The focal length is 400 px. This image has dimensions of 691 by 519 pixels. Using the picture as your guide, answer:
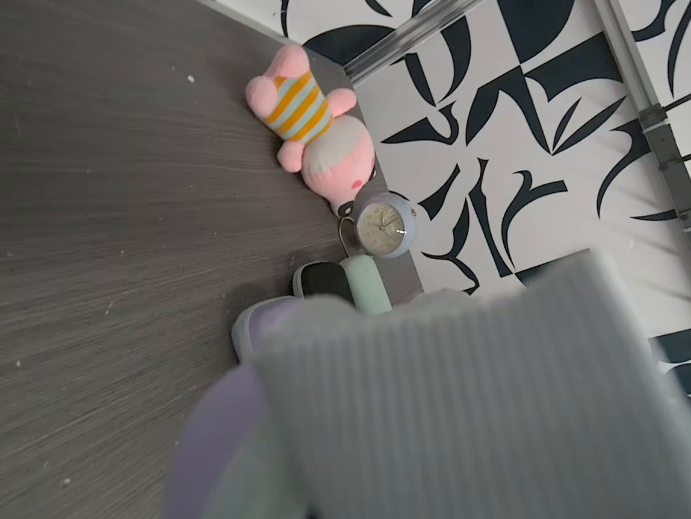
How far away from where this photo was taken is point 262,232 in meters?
0.464

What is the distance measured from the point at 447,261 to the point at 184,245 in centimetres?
55.0

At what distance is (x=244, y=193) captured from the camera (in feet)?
1.508

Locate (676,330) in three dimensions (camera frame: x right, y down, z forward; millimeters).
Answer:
(541, 108, 608)

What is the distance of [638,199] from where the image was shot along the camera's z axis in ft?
2.007

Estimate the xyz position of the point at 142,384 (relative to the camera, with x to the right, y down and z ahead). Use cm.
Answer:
(-14.4, 8.4, 31.5)

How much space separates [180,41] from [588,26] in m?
0.622

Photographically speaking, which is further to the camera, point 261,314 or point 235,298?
point 235,298

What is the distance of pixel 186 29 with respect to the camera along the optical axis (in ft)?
1.530

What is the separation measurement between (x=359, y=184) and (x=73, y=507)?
0.405 m

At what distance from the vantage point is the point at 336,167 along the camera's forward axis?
514 mm

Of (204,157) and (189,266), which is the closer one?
(189,266)

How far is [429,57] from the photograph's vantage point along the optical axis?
764 mm

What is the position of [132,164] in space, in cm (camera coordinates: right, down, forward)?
(-17.8, -7.6, 36.1)

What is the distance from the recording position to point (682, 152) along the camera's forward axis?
1.862ft

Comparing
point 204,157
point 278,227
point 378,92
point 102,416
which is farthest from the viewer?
point 378,92

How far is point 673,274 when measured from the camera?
600 mm

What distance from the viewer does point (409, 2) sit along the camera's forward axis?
0.705 metres

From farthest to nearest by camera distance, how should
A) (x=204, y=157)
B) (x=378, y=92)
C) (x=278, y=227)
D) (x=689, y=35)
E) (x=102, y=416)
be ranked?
(x=378, y=92)
(x=689, y=35)
(x=278, y=227)
(x=204, y=157)
(x=102, y=416)

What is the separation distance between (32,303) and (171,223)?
0.390ft

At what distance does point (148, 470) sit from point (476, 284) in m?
0.623

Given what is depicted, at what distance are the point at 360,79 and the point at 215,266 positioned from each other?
1.951 ft
